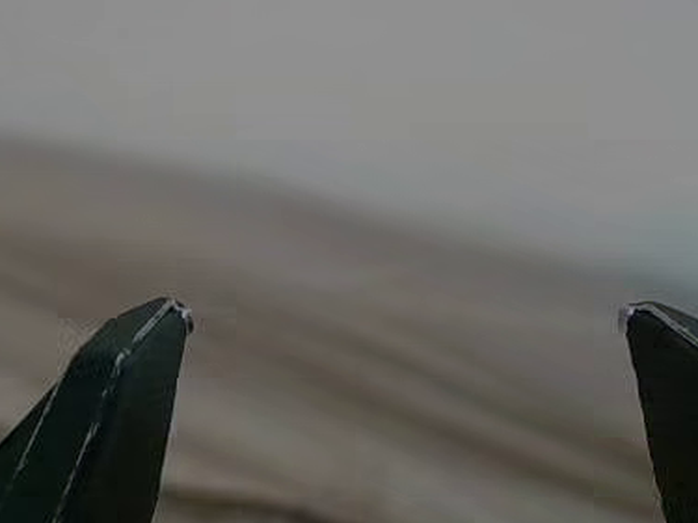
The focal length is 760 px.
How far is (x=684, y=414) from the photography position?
0.302 ft

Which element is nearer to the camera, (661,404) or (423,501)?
(661,404)

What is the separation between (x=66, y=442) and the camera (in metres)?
0.074

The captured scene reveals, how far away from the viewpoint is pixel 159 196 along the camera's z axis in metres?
0.237

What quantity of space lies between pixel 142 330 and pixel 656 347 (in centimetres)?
6.8

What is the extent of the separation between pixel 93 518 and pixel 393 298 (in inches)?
6.41

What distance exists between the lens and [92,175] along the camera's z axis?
0.242 metres

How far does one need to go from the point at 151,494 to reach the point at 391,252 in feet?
0.452

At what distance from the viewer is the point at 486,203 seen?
0.214m

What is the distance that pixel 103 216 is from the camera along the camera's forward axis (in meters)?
0.247

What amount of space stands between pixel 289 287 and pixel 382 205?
0.148ft

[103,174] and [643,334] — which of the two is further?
[103,174]

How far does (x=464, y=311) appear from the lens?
22.5 centimetres

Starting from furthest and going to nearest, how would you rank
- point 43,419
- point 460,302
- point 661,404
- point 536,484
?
1. point 536,484
2. point 460,302
3. point 661,404
4. point 43,419

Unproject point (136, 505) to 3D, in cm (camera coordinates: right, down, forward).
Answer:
(-2.4, 2.7, 8.6)

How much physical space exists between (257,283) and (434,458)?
117 mm

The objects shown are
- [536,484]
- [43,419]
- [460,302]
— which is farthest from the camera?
[536,484]

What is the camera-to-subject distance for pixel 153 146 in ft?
0.781

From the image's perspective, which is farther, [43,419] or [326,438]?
[326,438]

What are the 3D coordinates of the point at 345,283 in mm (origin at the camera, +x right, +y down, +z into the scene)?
(-1, 6, 234)

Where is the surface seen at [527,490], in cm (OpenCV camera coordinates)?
(7.1, 9.1, 30.4)

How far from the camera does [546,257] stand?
0.208 meters
